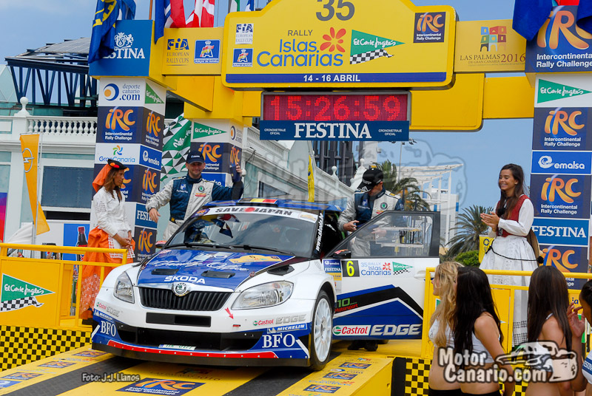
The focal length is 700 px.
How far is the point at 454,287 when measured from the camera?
16.0 feet

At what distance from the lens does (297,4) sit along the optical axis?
400 inches

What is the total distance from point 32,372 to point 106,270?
246 centimetres

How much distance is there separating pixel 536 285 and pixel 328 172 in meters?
14.4

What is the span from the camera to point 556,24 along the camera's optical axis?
898cm

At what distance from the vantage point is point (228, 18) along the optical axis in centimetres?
1040

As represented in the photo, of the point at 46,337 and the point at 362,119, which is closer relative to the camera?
the point at 46,337

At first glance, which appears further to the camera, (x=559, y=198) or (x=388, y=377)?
(x=559, y=198)

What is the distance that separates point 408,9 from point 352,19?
0.78m

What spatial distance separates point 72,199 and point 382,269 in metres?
23.6

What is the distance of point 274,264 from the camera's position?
660 centimetres

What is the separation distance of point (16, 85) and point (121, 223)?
30.0 m

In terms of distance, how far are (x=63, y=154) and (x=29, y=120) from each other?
2.63 m

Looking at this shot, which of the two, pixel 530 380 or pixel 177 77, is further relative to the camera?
pixel 177 77

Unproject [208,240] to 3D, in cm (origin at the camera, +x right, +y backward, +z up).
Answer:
(-92, -740, -45)

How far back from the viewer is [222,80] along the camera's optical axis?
1045 cm

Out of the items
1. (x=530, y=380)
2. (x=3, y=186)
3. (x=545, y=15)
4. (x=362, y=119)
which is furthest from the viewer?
(x=3, y=186)

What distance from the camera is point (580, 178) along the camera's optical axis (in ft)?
29.5

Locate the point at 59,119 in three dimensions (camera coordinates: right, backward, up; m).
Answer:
(-10.00, -29.78, 3.33)

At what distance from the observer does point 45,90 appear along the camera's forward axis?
35.8 m

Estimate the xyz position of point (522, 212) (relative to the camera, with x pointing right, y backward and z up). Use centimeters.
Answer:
(242, -752, -15)

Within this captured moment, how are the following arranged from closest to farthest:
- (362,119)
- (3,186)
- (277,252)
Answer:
(277,252), (362,119), (3,186)

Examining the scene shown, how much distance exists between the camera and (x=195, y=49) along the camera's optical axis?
10.6m
